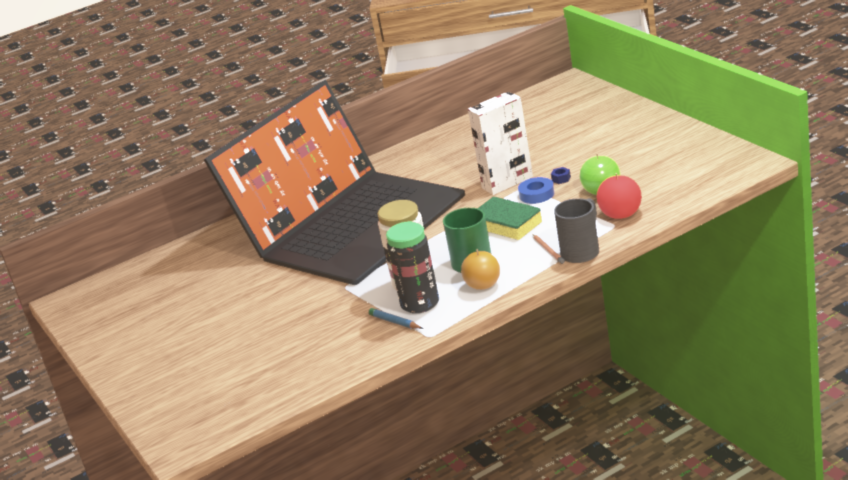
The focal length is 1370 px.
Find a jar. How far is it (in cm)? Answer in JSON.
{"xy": [412, 267], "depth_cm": 217.0}
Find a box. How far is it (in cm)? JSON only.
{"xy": [500, 142], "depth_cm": 248.5}
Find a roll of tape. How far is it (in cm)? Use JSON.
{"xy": [536, 190], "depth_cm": 246.4}
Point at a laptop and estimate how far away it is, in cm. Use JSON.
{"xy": [316, 190], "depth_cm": 255.4}
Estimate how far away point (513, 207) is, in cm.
240.5
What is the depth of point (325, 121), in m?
2.60
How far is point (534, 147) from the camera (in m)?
2.66
